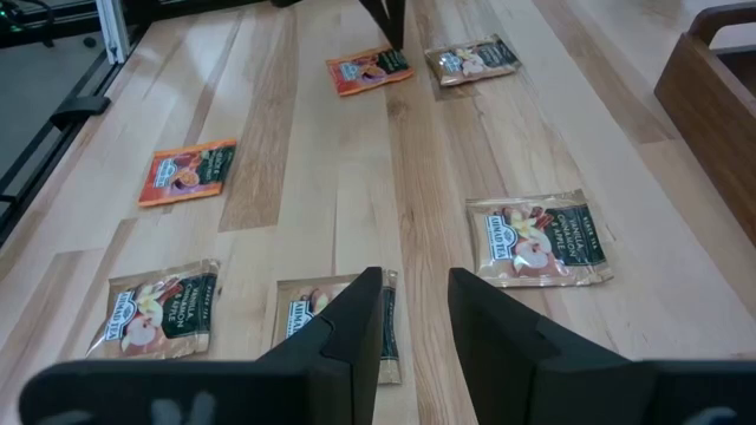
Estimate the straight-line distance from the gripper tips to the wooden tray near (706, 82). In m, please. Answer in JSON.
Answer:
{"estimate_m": 0.269}
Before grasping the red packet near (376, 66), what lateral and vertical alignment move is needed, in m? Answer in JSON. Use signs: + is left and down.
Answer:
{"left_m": 0.014, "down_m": -0.060}
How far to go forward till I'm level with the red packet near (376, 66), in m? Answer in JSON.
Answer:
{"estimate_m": 0.316}
